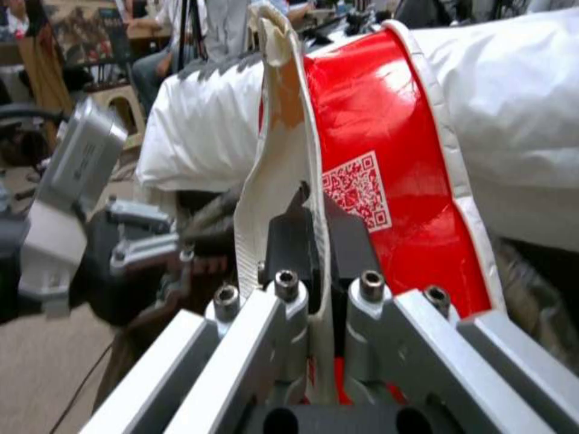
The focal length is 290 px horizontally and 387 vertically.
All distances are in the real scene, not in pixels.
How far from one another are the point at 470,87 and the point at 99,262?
0.46 m

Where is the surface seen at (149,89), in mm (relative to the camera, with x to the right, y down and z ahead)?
(-1122, -774, 2295)

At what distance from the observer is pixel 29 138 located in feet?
7.43

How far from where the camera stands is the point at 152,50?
249.1 cm

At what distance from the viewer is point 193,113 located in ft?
2.50

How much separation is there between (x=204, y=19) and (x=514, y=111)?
1289 millimetres

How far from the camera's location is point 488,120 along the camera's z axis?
385 mm

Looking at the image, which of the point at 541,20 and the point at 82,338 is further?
the point at 82,338

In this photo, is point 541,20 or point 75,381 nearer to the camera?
point 541,20

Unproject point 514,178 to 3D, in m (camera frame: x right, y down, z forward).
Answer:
(0.297, -0.042, 0.389)

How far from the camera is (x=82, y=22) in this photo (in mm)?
1866

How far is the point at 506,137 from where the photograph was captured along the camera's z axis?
1.236ft

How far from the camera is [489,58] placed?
1.318 feet

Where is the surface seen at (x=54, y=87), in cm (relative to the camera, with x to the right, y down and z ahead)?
(-165.2, -69.3, 201.0)

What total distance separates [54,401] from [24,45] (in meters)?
2.13

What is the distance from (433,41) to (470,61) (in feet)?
0.24

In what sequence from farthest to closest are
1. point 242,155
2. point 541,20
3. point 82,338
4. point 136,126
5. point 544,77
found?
1. point 136,126
2. point 82,338
3. point 242,155
4. point 541,20
5. point 544,77

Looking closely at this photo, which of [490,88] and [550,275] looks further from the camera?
[550,275]

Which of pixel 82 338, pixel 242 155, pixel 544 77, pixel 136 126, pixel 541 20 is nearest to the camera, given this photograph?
pixel 544 77

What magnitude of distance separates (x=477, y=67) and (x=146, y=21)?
2.74 metres

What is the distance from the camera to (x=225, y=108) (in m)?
0.69

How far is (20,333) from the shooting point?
0.90 metres

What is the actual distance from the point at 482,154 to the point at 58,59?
8.263 feet
